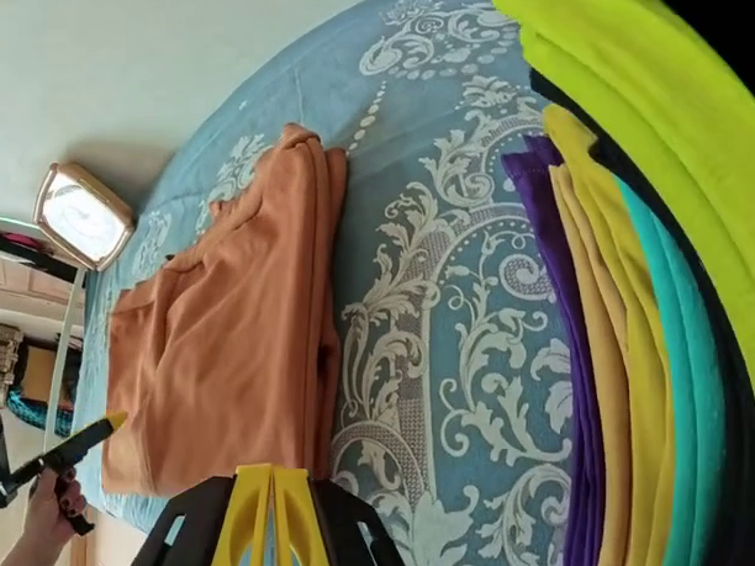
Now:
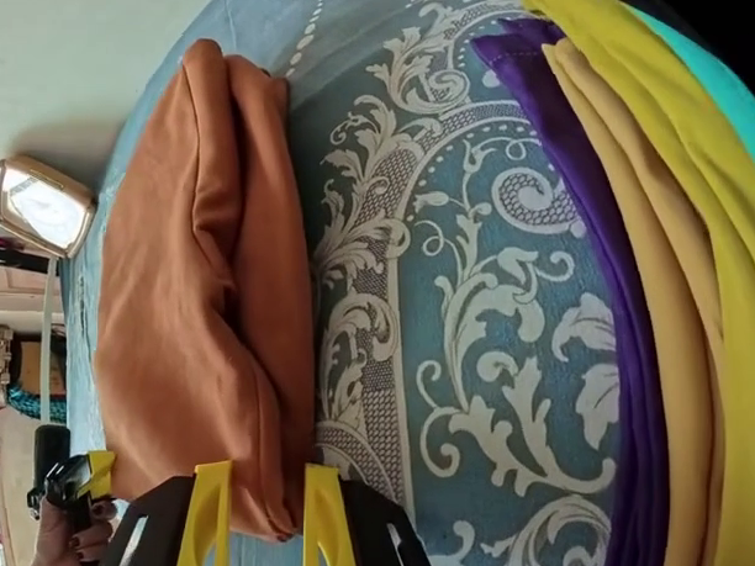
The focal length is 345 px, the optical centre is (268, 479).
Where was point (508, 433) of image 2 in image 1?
[501, 425]
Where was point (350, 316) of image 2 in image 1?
[392, 346]
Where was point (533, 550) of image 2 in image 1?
[520, 502]
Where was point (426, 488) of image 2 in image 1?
[444, 465]
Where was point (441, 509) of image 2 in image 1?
[454, 479]
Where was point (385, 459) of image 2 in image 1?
[414, 446]
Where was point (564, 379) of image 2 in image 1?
[537, 391]
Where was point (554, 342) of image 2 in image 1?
[532, 368]
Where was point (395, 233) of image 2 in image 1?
[429, 291]
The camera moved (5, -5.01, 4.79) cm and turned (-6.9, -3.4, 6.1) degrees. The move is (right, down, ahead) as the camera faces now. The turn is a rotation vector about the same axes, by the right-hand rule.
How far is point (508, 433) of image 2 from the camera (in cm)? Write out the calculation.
Match in image 1: (501, 425)
Lens distortion: too large to triangulate
Depth by eye ≈ 11.6 cm
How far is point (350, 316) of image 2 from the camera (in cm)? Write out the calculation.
Match in image 1: (392, 346)
Lens distortion: too large to triangulate
Depth by eye ≈ 17.6 cm
